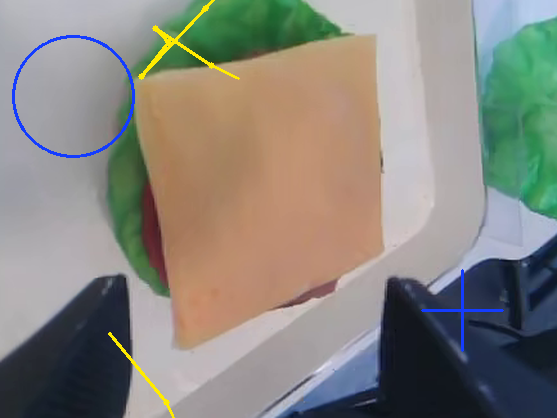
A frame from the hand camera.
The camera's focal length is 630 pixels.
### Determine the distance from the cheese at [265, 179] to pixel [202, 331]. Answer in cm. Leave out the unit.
5.2

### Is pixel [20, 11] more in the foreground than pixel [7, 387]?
no

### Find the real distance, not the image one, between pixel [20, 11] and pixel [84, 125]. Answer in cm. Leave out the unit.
4.1

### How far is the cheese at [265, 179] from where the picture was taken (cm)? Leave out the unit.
20.1

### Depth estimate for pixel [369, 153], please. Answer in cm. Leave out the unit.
22.7

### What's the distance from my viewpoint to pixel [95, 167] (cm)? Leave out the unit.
21.3

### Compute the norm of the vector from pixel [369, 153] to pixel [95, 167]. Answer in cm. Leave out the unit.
9.6

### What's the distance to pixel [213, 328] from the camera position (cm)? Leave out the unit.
20.6

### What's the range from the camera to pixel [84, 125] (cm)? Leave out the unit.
20.6

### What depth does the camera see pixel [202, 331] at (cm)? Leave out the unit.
20.3

